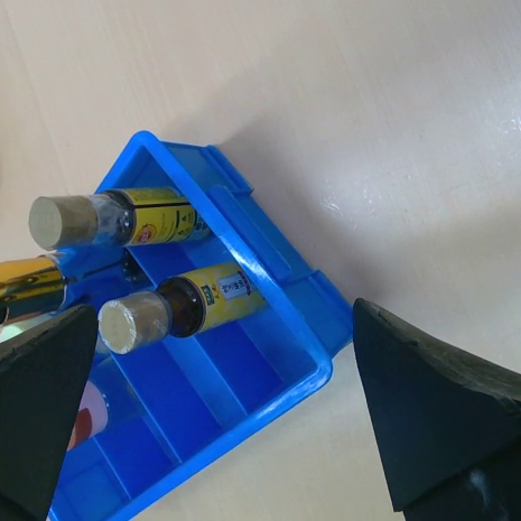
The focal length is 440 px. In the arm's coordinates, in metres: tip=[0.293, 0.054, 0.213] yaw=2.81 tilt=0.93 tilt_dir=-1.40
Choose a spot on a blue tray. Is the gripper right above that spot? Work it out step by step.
Blue tray: at (207, 389)
Spot straight below the gripper: (377, 259)
Gap right in the picture: about -0.144 m
Gap up in the picture: about -0.123 m
Picture right, in the arm's axes = (cos(yaw), sin(yaw)) = (cos(2.81), sin(2.81)) = (-0.946, 0.326)
Picture up, in the arm's axes = (-sin(yaw), cos(yaw)) = (-0.326, -0.946)
Move = gap right * picture right + gap up * picture up = -0.144 * (-0.946, 0.326) + (-0.123) * (-0.326, -0.946) = (0.176, 0.069) m
New position = tip + move = (0.293, 0.054) + (0.176, 0.069) = (0.469, 0.123) m
Length of the move = sqrt(0.176^2 + 0.069^2) = 0.189 m
Lined up (within 0.02 m)? 0.189 >= 0.02, so no
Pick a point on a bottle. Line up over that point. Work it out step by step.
Bottle: at (195, 301)
Spot straight below the gripper: (377, 259)
Gap right in the picture: about -0.072 m
Gap up in the picture: about -0.017 m
Picture right, in the arm's axes = (cos(yaw), sin(yaw)) = (cos(2.81), sin(2.81)) = (-0.946, 0.326)
Picture up, in the arm's axes = (-sin(yaw), cos(yaw)) = (-0.326, -0.946)
Move = gap right * picture right + gap up * picture up = -0.072 * (-0.946, 0.326) + (-0.017) * (-0.326, -0.946) = (0.074, -0.007) m
New position = tip + move = (0.293, 0.054) + (0.074, -0.007) = (0.367, 0.047) m
Length of the move = sqrt(0.074^2 + (-0.007)^2) = 0.074 m
Lined up before moving (within 0.02 m)? 0.074 >= 0.02, so no
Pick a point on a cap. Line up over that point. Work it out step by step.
Cap: at (136, 319)
Spot straight below the gripper: (377, 259)
Gap right in the picture: about -0.073 m
Gap up in the picture: about -0.019 m
Picture right, in the arm's axes = (cos(yaw), sin(yaw)) = (cos(2.81), sin(2.81)) = (-0.946, 0.326)
Picture up, in the arm's axes = (-sin(yaw), cos(yaw)) = (-0.326, -0.946)
Move = gap right * picture right + gap up * picture up = -0.073 * (-0.946, 0.326) + (-0.019) * (-0.326, -0.946) = (0.075, -0.006) m
New position = tip + move = (0.293, 0.054) + (0.075, -0.006) = (0.368, 0.048) m
Length of the move = sqrt(0.075^2 + (-0.006)^2) = 0.075 m
Lined up before moving (within 0.02 m)? 0.075 >= 0.02, so no
